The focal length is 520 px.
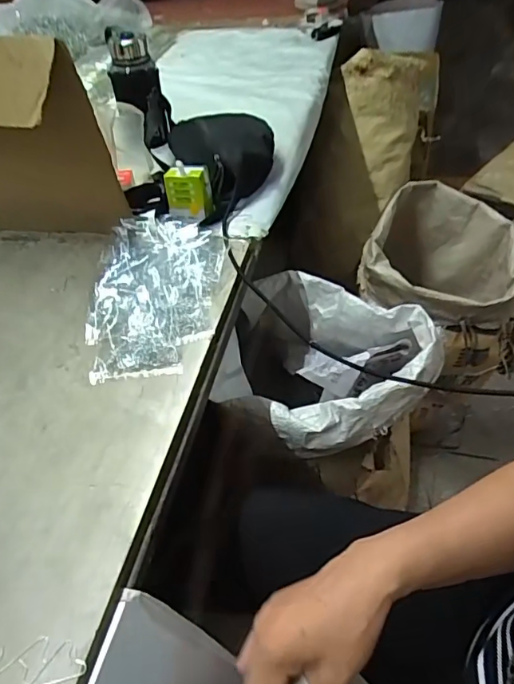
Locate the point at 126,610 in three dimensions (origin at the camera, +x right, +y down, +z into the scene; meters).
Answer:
(-0.096, 0.197, 0.378)

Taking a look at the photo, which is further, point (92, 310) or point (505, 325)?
point (505, 325)

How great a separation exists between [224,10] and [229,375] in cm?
217.2

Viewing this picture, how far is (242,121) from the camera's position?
2.819 ft

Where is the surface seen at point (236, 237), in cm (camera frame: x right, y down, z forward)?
(-2.8, -14.2, 70.3)

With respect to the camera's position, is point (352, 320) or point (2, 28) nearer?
point (352, 320)

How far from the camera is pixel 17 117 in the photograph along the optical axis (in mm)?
551

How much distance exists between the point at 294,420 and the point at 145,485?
256mm

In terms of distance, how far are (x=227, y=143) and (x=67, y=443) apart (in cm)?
52.3

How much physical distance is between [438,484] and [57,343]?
100.3 cm

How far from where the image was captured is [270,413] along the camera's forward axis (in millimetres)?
654

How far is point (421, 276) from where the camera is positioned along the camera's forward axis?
1236 millimetres

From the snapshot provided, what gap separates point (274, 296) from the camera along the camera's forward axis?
821mm

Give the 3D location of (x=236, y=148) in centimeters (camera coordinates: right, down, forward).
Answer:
(-3.1, -29.1, 77.5)

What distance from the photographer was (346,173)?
1445mm

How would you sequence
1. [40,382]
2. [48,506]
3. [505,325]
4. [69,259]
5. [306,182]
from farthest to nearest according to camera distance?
1. [306,182]
2. [505,325]
3. [69,259]
4. [40,382]
5. [48,506]

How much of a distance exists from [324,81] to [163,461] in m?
1.16

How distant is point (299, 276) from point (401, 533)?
48.7 cm

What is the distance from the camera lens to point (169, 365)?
539 mm

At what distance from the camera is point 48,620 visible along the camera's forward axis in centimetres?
36.9

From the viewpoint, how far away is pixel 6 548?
41.2cm

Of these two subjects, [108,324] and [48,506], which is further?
[108,324]

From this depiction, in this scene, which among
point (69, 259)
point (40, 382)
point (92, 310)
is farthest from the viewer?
point (69, 259)
